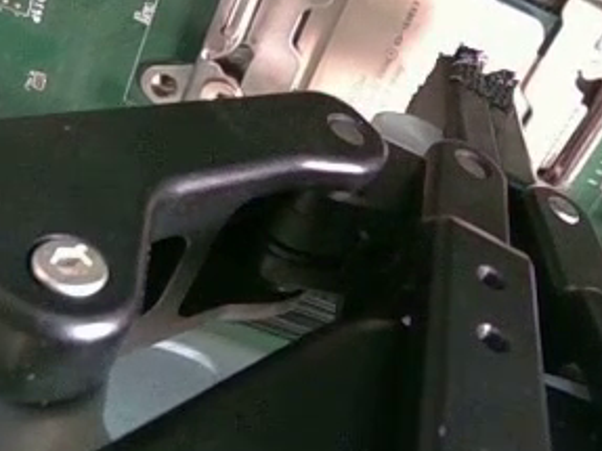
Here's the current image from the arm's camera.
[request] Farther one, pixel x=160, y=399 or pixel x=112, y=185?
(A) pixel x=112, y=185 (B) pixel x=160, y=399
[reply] (B)
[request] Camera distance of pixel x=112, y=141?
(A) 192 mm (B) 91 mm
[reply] (B)
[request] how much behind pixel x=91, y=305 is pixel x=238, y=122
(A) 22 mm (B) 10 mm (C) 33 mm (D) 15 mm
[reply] (C)
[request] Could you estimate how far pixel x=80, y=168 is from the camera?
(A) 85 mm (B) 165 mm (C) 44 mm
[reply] (A)
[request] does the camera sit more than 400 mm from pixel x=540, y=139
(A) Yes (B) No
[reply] (B)
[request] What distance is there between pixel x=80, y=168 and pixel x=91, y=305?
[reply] 18 mm
